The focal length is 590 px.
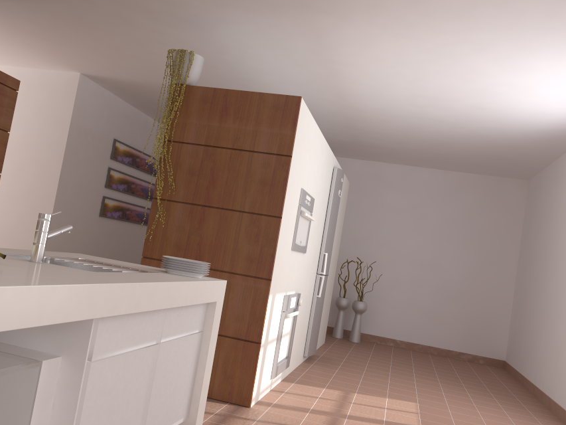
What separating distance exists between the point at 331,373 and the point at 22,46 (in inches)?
164

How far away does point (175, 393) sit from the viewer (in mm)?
2516

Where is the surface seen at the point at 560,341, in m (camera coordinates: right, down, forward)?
(2.49, 1.16, 5.40)

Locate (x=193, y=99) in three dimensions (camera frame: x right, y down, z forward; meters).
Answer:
(-0.61, -0.76, 3.96)

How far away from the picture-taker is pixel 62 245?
6.25 metres

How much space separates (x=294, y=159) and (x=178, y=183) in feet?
2.61

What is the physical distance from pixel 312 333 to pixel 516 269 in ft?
11.8

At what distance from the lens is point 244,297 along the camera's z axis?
375 centimetres

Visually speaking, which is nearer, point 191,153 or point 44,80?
point 191,153

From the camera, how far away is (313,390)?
14.8 ft

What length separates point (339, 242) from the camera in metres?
7.24

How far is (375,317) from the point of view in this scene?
818cm

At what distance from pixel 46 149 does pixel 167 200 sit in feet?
9.16

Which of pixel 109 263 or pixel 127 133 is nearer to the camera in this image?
pixel 109 263

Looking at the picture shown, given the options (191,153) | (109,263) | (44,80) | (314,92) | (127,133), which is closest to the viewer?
(109,263)

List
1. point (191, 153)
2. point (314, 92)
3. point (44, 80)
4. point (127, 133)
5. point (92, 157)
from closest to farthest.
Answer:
point (191, 153) → point (314, 92) → point (44, 80) → point (92, 157) → point (127, 133)

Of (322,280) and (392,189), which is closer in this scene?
(322,280)

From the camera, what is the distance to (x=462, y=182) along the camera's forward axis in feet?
26.7

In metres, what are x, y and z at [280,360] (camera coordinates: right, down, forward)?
(-0.02, 1.10, 4.40)

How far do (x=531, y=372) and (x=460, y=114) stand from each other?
9.55 ft

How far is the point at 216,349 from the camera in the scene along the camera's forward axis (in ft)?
12.3

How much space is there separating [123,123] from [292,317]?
12.3ft

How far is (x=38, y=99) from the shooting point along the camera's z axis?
6162 millimetres
